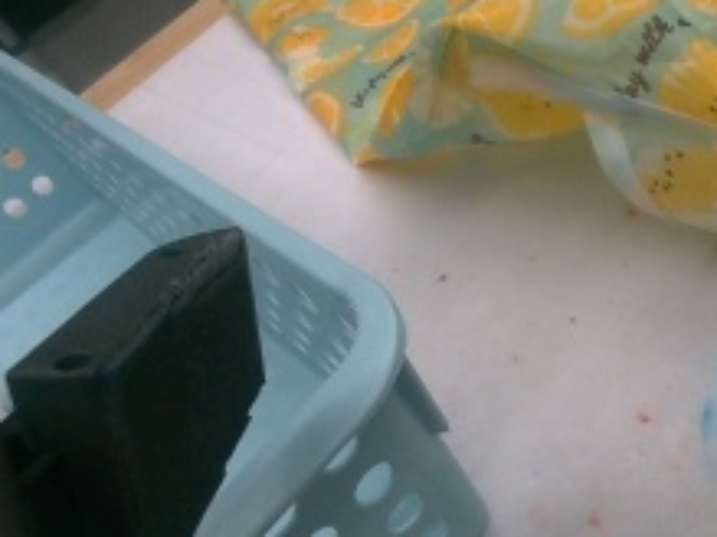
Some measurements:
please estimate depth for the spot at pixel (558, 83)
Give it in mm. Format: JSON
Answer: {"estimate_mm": 189}
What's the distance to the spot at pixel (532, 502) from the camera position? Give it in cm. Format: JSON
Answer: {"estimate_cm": 16.9}
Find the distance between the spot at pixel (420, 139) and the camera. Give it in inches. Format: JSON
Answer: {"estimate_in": 9.5}
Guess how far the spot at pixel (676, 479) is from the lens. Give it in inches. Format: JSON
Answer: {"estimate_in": 6.1}
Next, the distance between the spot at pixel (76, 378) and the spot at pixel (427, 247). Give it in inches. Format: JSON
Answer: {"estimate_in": 7.1}
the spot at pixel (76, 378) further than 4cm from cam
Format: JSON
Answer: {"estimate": true}
